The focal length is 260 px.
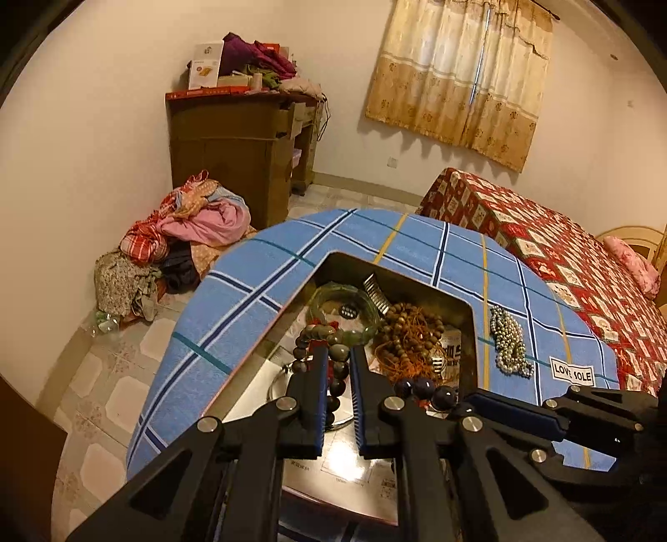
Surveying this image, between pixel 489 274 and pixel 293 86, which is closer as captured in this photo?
pixel 489 274

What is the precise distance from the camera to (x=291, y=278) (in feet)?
0.855

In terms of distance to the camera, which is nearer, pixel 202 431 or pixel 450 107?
pixel 202 431

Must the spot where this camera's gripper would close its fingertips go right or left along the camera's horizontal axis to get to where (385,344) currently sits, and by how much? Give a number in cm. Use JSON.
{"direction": "right", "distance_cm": 4.1}

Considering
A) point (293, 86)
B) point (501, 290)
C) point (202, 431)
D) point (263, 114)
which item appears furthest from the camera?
point (293, 86)

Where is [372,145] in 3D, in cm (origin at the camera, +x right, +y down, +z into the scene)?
(30.0, -120.0, 191.7)

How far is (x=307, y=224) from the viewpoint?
350 mm

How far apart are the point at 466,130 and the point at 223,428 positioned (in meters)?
2.327

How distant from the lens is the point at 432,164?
6.383ft

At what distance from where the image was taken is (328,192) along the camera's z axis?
6.785 feet

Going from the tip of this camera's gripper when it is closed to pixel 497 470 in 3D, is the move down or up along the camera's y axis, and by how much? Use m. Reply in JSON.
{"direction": "down", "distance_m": 0.017}

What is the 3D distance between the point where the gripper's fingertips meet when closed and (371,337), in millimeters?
90

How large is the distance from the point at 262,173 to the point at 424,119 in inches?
57.14

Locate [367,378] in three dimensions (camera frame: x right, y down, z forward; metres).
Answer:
(0.012, 0.035, 0.094)

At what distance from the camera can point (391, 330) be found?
0.678 ft

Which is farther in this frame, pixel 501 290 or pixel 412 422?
pixel 501 290

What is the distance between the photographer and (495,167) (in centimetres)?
182.0

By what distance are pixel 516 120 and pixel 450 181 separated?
1.331 metres

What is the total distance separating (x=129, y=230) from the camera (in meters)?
0.835

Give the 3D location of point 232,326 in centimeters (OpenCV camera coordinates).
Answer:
(-8.6, 3.2, 19.9)

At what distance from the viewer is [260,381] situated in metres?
0.169

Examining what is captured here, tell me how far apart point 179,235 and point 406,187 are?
1.907 m

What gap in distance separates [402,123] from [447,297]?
6.644 ft

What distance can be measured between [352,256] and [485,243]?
33.0 cm

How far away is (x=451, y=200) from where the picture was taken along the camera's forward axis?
1097mm

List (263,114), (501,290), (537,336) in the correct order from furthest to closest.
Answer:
(263,114) > (501,290) > (537,336)

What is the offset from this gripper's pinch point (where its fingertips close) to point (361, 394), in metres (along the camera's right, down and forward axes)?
(0.009, 0.003, -0.045)
